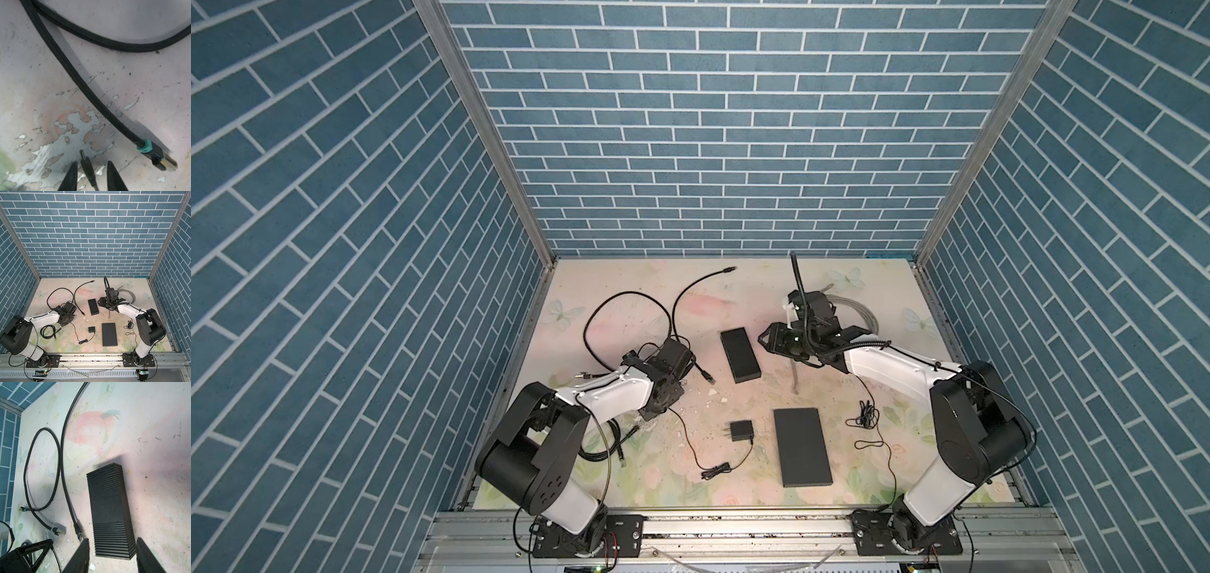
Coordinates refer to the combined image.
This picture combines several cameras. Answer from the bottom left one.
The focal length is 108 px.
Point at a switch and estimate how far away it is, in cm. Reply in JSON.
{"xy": [109, 508], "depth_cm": 17.7}
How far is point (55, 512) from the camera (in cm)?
30.6
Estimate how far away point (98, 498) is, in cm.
19.2
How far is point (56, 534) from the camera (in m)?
0.27
